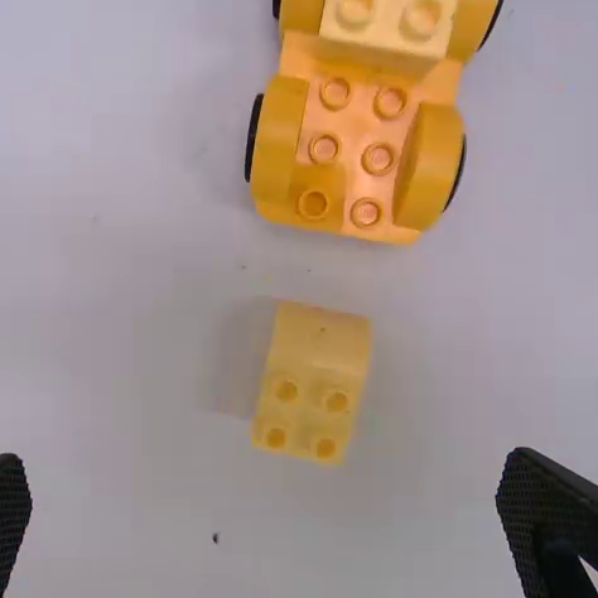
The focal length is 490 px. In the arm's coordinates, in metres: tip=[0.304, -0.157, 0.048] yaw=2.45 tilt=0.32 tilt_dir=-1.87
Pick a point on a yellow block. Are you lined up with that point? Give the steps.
Yellow block: at (314, 382)
Going straight down, the gripper lands at: (288, 383)
Gap right in the picture ≈ 0.008 m
Gap up in the picture ≈ -0.001 m
Picture right, in the arm's axes = (cos(yaw), sin(yaw)) = (cos(2.45), sin(2.45)) = (-0.770, 0.638)
Picture up, in the arm's axes = (-sin(yaw), cos(yaw)) = (-0.638, -0.770)
Move = gap right × picture right + gap up × picture up = 0.008 × (-0.770, 0.638) + (-0.001) × (-0.638, -0.770) = (-0.006, 0.006) m
Target = tip + move = (0.304, -0.157) + (-0.006, 0.006) = (0.298, -0.151) m
Distance to move = √((-0.006)² + 0.006²) = 0.008 m
Lined up (within 0.02 m)? 0.008 < 0.02, so yes
